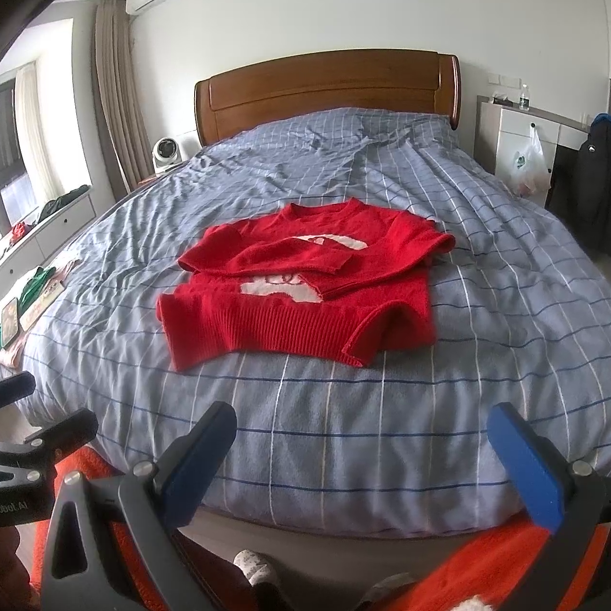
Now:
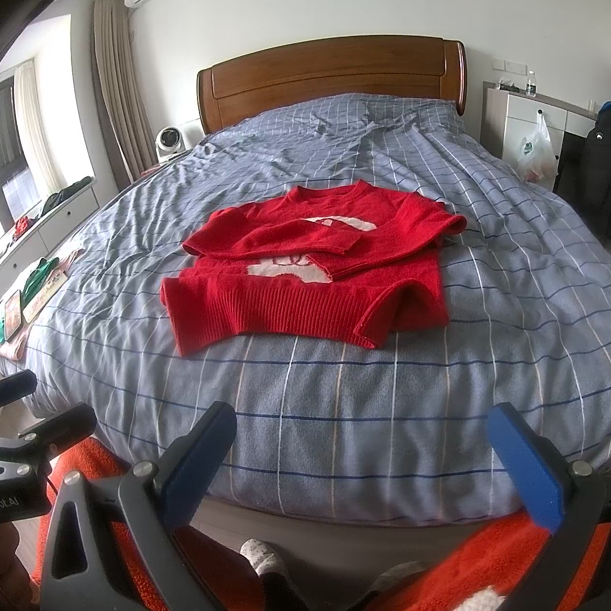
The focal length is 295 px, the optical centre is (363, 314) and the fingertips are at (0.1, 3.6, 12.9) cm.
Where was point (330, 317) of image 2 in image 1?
[320, 336]
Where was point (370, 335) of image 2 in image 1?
[358, 354]
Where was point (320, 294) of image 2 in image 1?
[311, 313]
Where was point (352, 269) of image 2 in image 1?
[343, 288]
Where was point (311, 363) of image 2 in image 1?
[302, 381]
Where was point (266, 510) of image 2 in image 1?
[258, 521]
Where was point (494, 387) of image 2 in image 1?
[479, 404]
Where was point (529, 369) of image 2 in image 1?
[514, 386]
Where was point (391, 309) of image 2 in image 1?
[380, 329]
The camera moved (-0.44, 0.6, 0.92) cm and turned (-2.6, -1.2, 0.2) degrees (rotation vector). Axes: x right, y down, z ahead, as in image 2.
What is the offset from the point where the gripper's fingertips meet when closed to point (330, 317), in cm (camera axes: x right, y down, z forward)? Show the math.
Same point in image 1: (320, 336)
Lens distortion: small
With the camera's turn undone = (320, 336) rotated by (2.6, 1.2, -0.2) degrees = (326, 323)
Shift in y = 323 - 317 = 6 px, too small to triangulate
Depth ~ 26.2 cm
Right of the camera = (x - centre x) * depth / focal length = (330 - 363) * 26.2 / 295 = -2.9 cm
Down from the camera = (y - centre y) * depth / focal length = (317 - 314) * 26.2 / 295 = 0.3 cm
From the fingertips = (right, down, depth) - fingertips = (-2.9, 0.3, 26.2) - (0.1, 3.6, 12.9) = (-3.0, -3.3, 13.3) cm
Between the fingers? no
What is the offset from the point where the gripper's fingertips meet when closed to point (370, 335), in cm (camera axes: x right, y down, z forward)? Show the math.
Same point in image 1: (358, 354)
Lens distortion: small
With the camera's turn undone = (358, 354) rotated by (2.6, 1.2, -0.2) degrees = (364, 340)
Shift in x = 364 - 370 = -6 px, too small to triangulate
Depth ~ 23.9 cm
Right of the camera = (x - centre x) * depth / focal length = (370 - 363) * 23.9 / 295 = 0.6 cm
Down from the camera = (y - centre y) * depth / focal length = (335 - 314) * 23.9 / 295 = 1.7 cm
From the fingertips = (right, down, depth) - fingertips = (0.6, 1.7, 23.9) - (0.1, 3.6, 12.9) = (0.5, -1.9, 11.0) cm
Between the fingers? no
